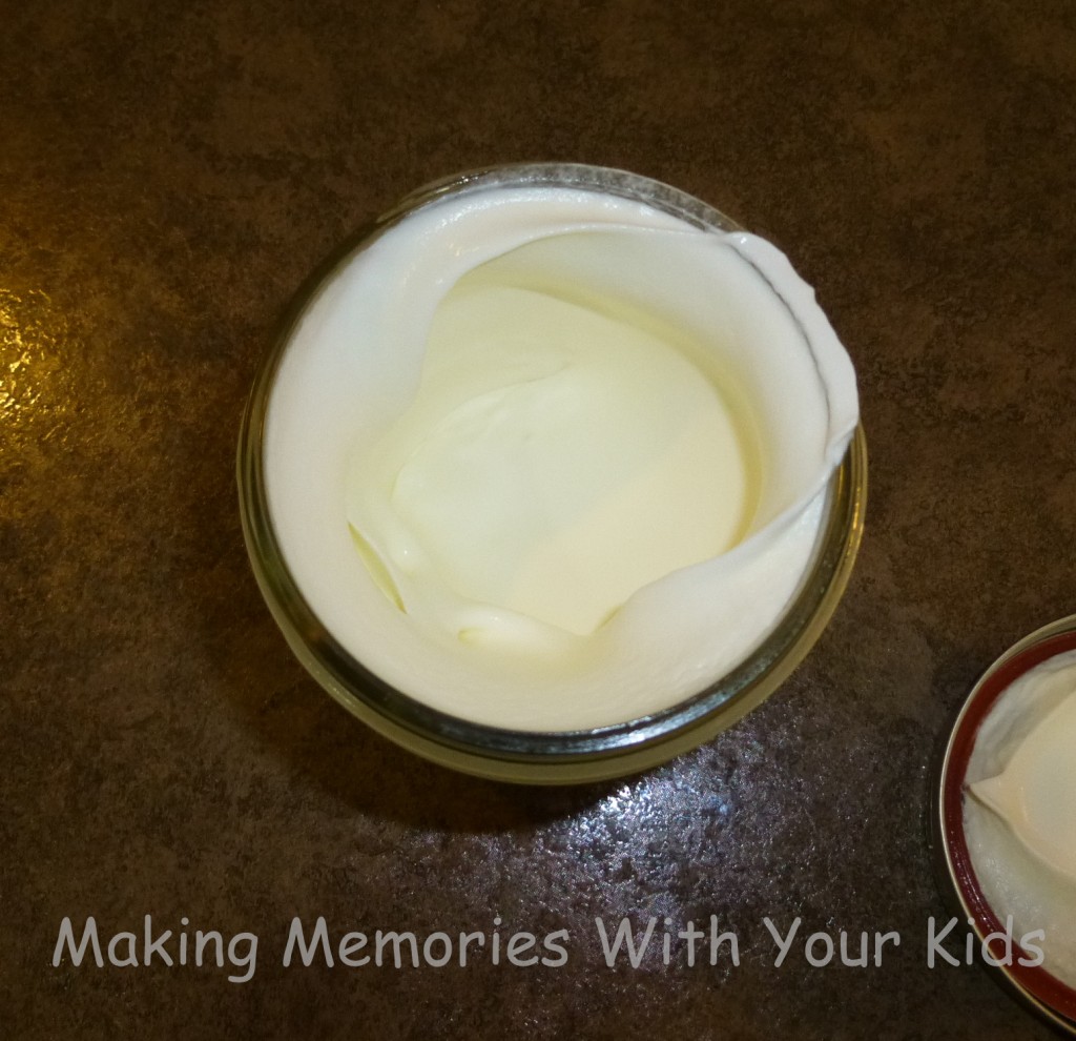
Operator: What would you say the width of the open glass jar seen at (324, 512) is? Use metres.
Robot: 0.085
Operator: What does the glass jar seen at (535, 744) measure across? Use metres.
Robot: 0.083
Operator: Any idea how far the glass jar seen at (535, 744) is from the open glass jar seen at (324, 512)? Use metres.
Robot: 0.043
